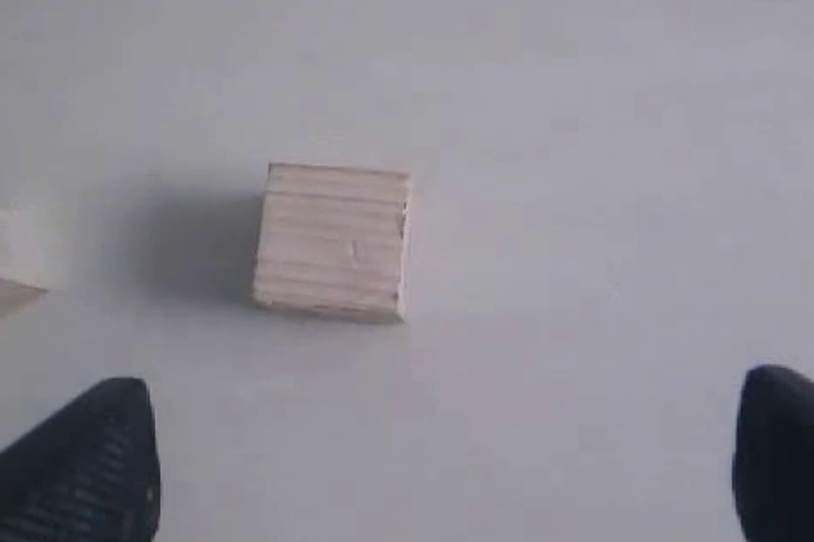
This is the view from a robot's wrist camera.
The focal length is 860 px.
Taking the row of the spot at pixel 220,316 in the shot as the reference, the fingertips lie below it.
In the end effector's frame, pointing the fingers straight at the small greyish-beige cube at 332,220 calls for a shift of 35 mm left and 35 mm down.
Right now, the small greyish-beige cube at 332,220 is 177 mm from the gripper tips.
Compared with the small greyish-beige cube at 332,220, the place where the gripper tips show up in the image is lower.
